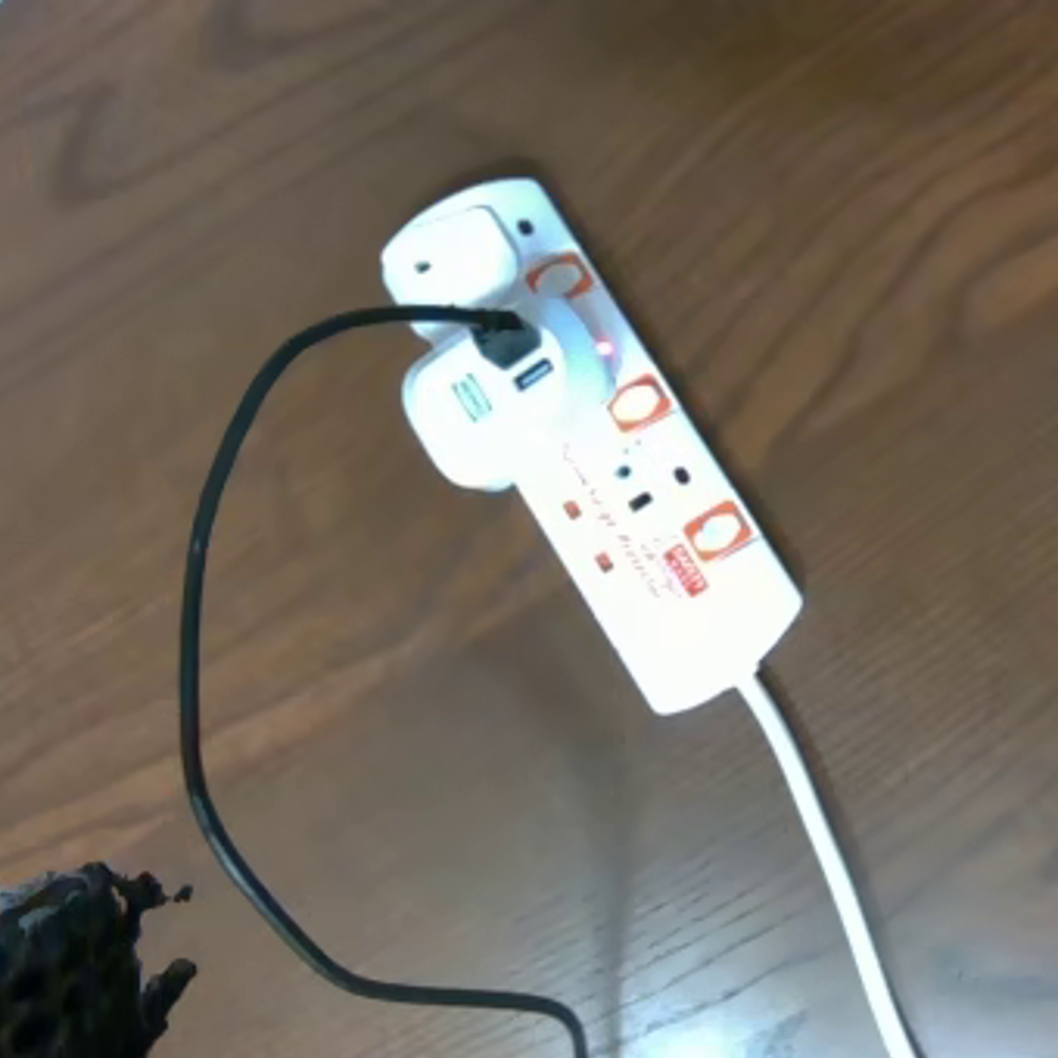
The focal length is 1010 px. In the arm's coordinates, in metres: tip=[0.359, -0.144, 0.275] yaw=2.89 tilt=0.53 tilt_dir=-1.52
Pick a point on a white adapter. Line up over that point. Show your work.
White adapter: pixel (543, 409)
Going straight down, the gripper lands at: (738, 707)
Offset right in the image ≈ -0.061 m
Offset up in the image ≈ 0.101 m
Image right, in the arm's axes = (cos(yaw), sin(yaw)) = (cos(2.89), sin(2.89)) = (-0.969, 0.249)
Image up, in the arm's axes = (-sin(yaw), cos(yaw)) = (-0.249, -0.969)
Move = offset right * image right + offset up * image up = -0.061 * (-0.969, 0.249) + 0.101 * (-0.249, -0.969) = (0.034, -0.113) m
Target = tip + move = (0.359, -0.144) + (0.034, -0.113) = (0.393, -0.257) m
Length of the move = sqrt(0.034^2 + (-0.113)^2) = 0.118 m
Lined up already (within 0.02 m)? 0.118 >= 0.02, so no
